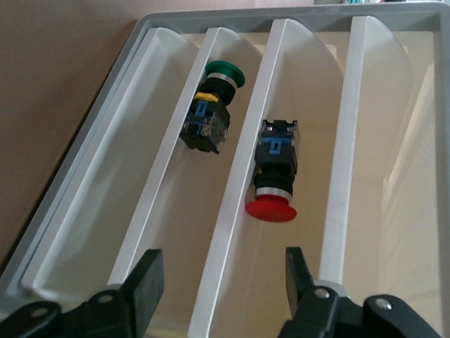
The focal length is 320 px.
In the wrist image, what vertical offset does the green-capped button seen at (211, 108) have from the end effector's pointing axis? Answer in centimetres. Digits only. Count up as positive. +8.0
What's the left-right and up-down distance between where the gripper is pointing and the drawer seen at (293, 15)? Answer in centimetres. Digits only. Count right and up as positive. [+5.2, +16.2]
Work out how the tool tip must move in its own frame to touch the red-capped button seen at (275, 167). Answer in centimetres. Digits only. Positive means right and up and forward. [+3.4, +3.4, +9.1]
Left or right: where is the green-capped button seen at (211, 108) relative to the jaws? left
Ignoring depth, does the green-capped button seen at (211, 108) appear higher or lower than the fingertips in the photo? higher
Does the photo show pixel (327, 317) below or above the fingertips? below
